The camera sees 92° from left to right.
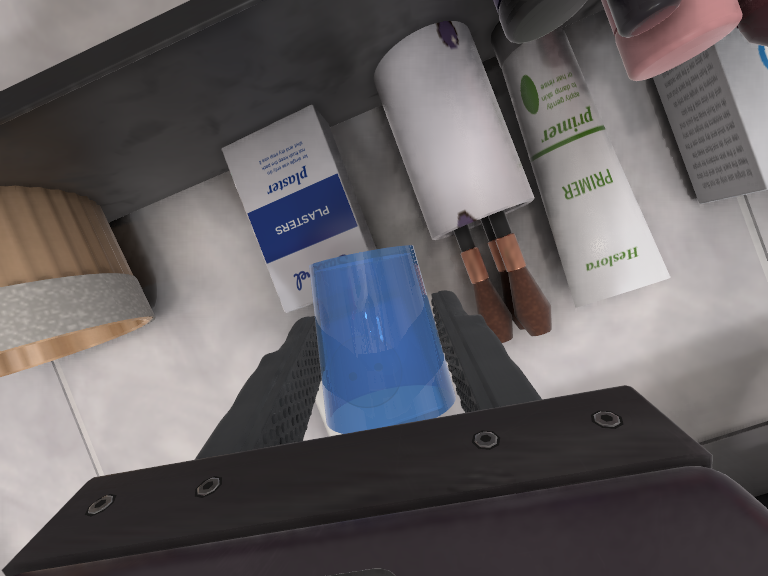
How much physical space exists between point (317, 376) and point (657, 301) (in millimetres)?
230

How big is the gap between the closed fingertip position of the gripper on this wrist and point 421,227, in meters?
0.098

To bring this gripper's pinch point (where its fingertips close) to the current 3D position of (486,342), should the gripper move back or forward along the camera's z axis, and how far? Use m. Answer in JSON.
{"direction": "back", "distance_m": 0.065}

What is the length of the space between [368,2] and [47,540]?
0.197 m

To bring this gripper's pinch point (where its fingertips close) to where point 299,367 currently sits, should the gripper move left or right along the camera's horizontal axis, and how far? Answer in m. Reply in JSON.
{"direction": "left", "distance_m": 0.029}

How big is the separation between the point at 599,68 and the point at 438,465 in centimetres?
28.4

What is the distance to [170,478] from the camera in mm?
71

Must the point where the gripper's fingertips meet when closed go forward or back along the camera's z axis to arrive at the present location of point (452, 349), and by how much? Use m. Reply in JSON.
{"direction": "back", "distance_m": 0.060}

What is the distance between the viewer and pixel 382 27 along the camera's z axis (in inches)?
6.96

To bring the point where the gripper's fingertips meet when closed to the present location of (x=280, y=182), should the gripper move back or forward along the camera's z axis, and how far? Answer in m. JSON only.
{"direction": "forward", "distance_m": 0.040}

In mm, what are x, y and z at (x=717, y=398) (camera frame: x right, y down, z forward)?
(222, 74, 247)

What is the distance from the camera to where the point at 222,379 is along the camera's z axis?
0.896ft

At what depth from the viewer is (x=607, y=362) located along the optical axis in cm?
25.1

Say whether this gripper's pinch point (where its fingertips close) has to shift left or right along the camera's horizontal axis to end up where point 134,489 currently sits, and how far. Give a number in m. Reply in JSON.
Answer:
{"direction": "left", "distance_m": 0.044}

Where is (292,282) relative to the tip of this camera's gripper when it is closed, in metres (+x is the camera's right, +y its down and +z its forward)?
(-0.053, -0.022, 0.043)

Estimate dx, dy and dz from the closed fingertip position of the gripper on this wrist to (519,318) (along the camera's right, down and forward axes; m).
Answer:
(0.078, -0.002, 0.022)

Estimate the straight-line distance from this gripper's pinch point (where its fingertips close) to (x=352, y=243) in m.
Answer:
0.060

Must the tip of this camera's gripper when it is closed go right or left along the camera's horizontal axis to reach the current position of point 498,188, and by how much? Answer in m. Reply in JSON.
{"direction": "right", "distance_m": 0.061}

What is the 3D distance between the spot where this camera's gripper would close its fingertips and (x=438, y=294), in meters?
0.034

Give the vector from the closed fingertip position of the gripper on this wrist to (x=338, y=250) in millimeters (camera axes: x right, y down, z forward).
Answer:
(-24, -42, 38)
